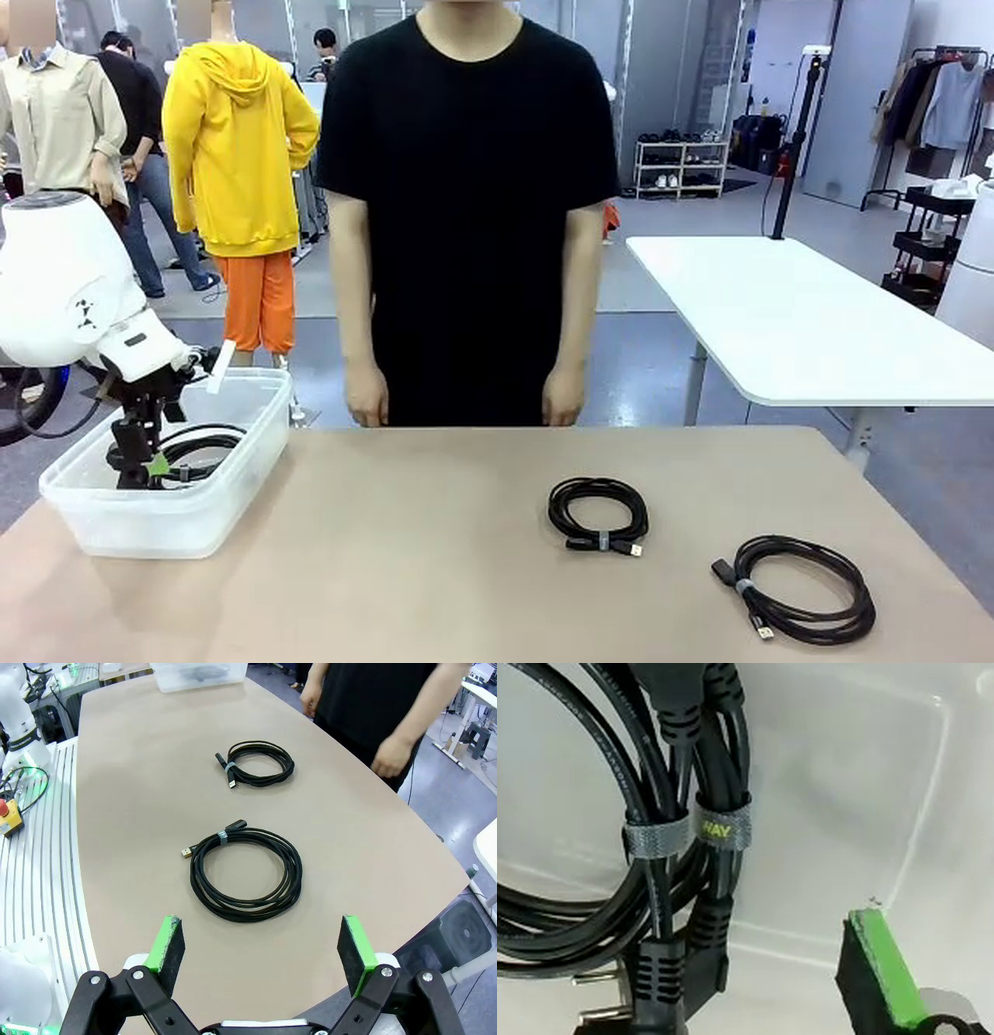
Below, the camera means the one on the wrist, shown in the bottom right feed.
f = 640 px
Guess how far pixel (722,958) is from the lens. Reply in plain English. I'd estimate 23.6 centimetres.
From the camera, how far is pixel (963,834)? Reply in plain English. It's roughly 23.8 centimetres from the lens.
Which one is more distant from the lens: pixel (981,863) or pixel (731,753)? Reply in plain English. Looks like pixel (981,863).
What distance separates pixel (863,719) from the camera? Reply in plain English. Roughly 21.9 centimetres from the viewpoint.
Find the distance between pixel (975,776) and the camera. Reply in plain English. 22.6 centimetres or so.
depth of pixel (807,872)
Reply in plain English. The depth is 25.0 centimetres.
